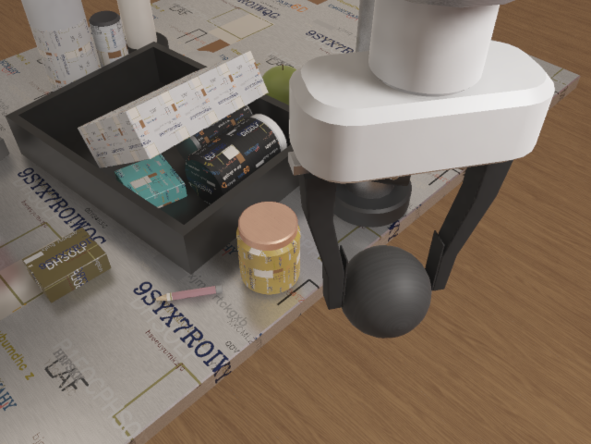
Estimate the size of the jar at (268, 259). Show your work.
True size ~ 11.6 cm
Opposite edges: (268, 202), (268, 293)
Size in pixels = 293 - 202 = 91 px
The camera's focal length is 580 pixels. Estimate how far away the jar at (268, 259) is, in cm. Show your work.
Depth = focal length * true size / size in pixels = 580 * 11.6 / 91 = 73.9 cm
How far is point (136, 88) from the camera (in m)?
1.052
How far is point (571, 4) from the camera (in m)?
2.875
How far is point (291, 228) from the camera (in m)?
0.689
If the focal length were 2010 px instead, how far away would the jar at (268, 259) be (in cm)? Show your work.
Depth = focal length * true size / size in pixels = 2010 * 11.6 / 91 = 256.2 cm
